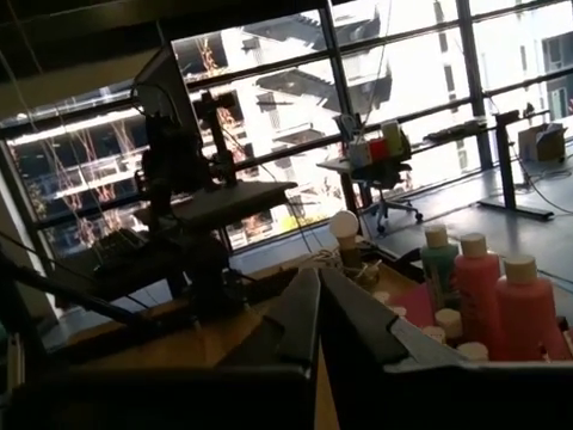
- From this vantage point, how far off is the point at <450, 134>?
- approx. 2.62 metres
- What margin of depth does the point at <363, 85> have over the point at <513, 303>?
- approx. 3.52 metres
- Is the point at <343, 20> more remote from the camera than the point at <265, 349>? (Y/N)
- Y
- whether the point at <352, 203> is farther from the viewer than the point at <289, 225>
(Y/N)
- N
